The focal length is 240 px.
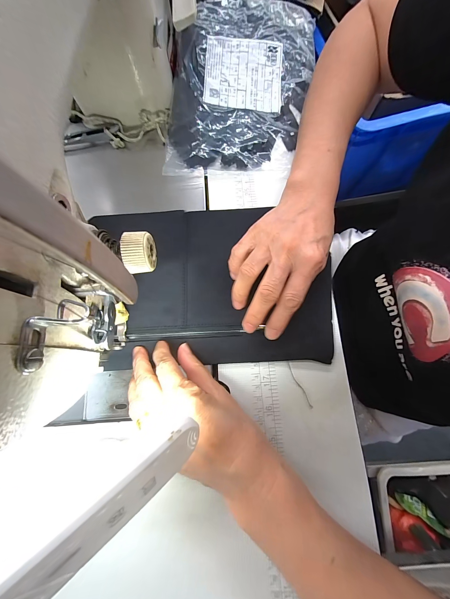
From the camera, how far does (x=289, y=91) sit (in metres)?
0.293

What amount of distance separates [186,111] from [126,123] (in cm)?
7.7

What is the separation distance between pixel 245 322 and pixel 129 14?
28.0 cm

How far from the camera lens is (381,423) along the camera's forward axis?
0.378 meters

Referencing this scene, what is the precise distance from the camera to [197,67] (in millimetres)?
274

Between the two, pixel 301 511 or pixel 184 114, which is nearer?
pixel 301 511

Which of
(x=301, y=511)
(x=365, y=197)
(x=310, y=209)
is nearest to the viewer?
(x=301, y=511)

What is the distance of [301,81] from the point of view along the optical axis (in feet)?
0.967

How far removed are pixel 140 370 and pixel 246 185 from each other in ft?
0.729

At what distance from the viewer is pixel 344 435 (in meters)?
0.211

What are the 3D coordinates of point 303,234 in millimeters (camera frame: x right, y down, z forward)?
(65, -54, 199)

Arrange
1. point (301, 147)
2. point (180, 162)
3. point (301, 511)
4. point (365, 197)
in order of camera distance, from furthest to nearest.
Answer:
point (365, 197)
point (180, 162)
point (301, 147)
point (301, 511)

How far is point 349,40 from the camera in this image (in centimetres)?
22.3

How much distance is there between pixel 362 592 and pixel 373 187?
24.55 inches

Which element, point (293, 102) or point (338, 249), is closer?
point (293, 102)

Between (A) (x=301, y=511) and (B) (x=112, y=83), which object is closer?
(A) (x=301, y=511)

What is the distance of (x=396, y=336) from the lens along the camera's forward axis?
255 mm

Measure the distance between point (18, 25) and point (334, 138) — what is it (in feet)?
1.381

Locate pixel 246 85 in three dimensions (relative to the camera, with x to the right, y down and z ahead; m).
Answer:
(0.025, -0.249, 0.277)

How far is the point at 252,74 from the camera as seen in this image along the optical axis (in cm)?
28.0

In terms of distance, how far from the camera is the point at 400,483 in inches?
26.74

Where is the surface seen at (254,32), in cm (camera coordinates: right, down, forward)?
(3.5, -31.7, 28.3)

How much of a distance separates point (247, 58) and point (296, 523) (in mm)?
441
